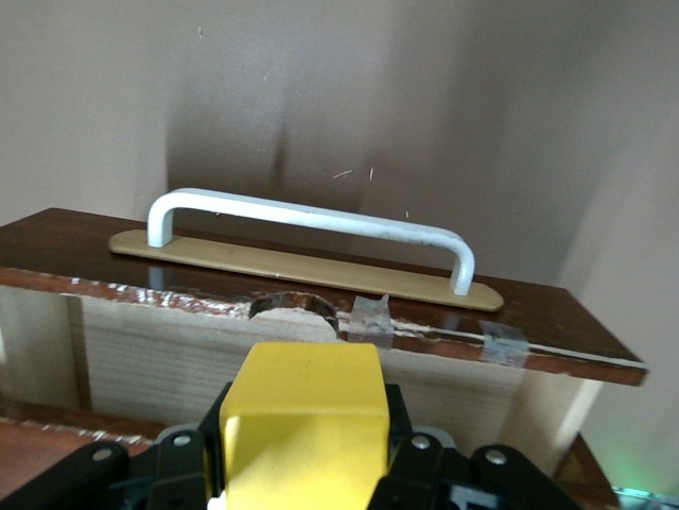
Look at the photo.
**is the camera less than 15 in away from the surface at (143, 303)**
yep

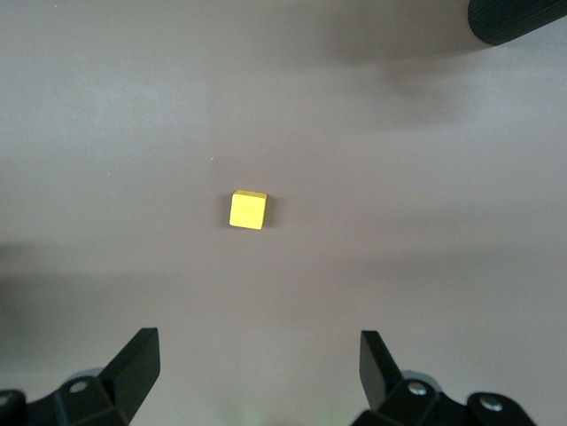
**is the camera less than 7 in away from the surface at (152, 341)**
yep

